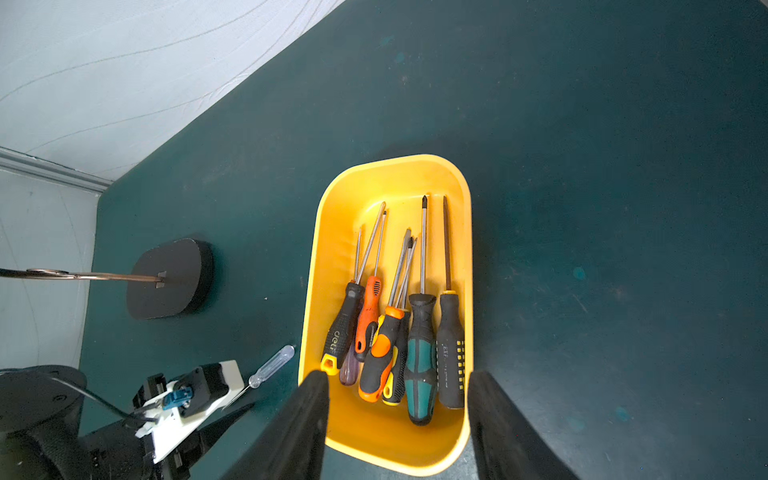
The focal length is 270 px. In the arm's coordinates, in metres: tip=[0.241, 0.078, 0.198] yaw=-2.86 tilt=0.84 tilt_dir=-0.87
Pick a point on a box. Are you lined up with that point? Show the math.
Box: pixel (332, 233)
Spot straight below the gripper: (462, 355)
Offset right in the picture ≈ -0.145 m
Offset up in the picture ≈ 0.116 m
Picture right, in the arm's axes = (cos(yaw), sin(yaw)) = (cos(-2.86), sin(-2.86)) = (-0.961, -0.278)
Picture up, in the arm's axes = (-sin(yaw), cos(yaw)) = (0.278, -0.961)
Move = offset right · picture right + offset up · picture up = -0.145 · (-0.961, -0.278) + 0.116 · (0.278, -0.961) = (0.172, -0.071) m
Goal = tip + move = (0.241, 0.078) + (0.172, -0.071) = (0.413, 0.007) m
Length of the move = √(0.172² + (-0.071)²) = 0.186 m
Lined up (within 0.02 m)? 0.186 ≥ 0.02, so no
